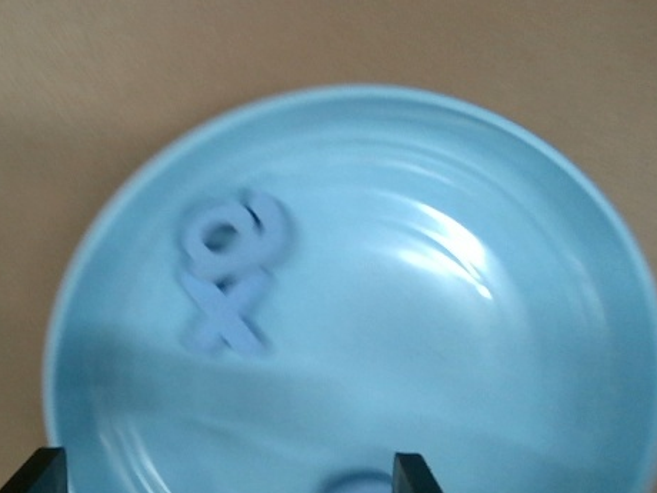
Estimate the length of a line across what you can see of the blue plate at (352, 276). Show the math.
True size ≈ 19.6 cm
Edge pixels: (45, 399), (655, 290)
Size in pixels = √((655 - 45)² + (399 - 290)²) = 620 px
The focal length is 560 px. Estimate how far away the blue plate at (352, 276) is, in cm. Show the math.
Distance from the camera = focal length × true size / size in pixels = 560 × 19.6 / 620 = 17.7 cm
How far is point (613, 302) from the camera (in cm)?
17.8
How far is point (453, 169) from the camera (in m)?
0.178
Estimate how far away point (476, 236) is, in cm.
18.7
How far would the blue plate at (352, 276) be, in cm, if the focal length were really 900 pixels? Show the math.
Distance from the camera = focal length × true size / size in pixels = 900 × 19.6 / 620 = 28.5 cm
